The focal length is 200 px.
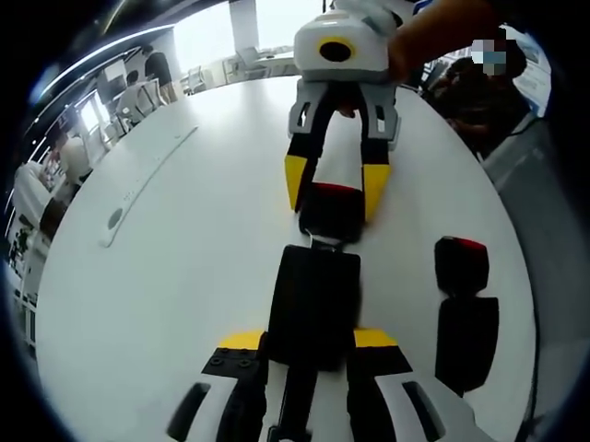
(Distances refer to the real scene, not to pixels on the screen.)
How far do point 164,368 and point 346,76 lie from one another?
0.296m

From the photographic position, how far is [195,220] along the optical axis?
7.12 inches

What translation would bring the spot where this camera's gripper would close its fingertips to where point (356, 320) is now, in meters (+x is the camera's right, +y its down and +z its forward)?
(0.033, 0.001, 0.010)

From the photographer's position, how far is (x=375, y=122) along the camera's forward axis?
135mm

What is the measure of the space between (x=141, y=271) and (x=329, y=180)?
0.743 ft

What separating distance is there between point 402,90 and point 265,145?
0.550 m

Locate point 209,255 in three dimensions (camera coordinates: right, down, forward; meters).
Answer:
(-0.084, 0.017, 0.159)

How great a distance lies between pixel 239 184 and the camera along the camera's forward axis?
0.671ft

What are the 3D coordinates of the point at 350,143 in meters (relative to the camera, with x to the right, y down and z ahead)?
(0.064, -0.127, 0.241)

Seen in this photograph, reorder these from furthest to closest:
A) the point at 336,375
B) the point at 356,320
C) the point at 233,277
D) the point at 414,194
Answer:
the point at 414,194, the point at 233,277, the point at 356,320, the point at 336,375

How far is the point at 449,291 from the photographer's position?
0.399 feet

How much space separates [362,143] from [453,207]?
135mm

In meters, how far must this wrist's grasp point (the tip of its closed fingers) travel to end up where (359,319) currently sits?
0.037

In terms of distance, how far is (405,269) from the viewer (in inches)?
5.64

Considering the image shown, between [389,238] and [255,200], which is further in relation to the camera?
[255,200]

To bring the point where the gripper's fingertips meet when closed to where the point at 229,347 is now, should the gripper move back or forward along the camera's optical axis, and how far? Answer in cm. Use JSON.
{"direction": "back", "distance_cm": 3.5}

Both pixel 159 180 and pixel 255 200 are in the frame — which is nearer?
pixel 255 200

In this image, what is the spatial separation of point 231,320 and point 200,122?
16.31 inches

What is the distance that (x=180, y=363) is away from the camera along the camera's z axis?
107 mm

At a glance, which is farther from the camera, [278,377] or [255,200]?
[255,200]

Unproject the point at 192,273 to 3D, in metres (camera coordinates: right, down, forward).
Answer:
(-0.098, 0.033, 0.149)

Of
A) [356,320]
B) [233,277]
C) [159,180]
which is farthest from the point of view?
[159,180]

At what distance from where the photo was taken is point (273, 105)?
0.342 metres

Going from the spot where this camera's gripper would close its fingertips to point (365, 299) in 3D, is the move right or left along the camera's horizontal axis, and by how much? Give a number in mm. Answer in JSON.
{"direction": "right", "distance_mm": 41}

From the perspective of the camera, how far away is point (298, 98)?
0.154 meters

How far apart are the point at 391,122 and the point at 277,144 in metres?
0.162

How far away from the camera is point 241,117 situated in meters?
0.319
